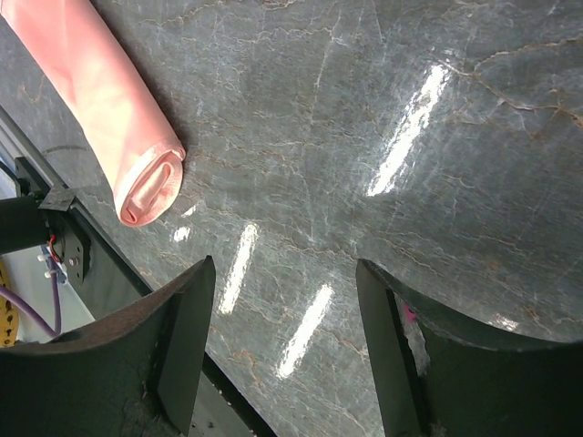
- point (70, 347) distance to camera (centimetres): 6.4
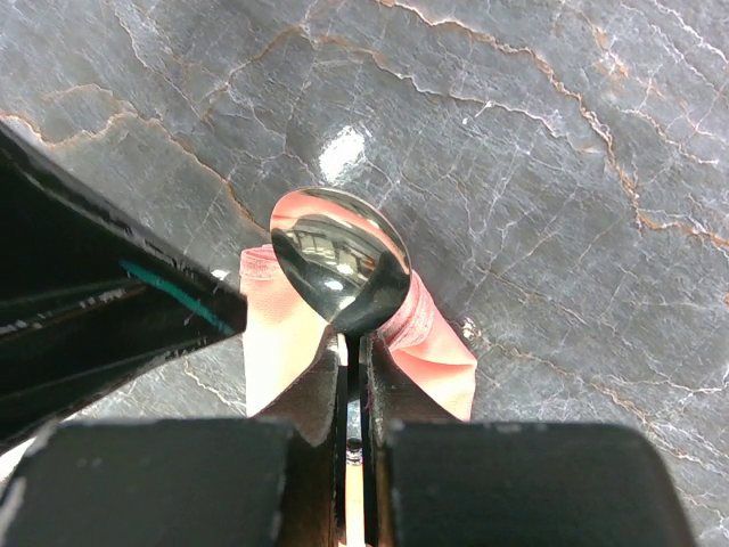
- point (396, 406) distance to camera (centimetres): 8.3
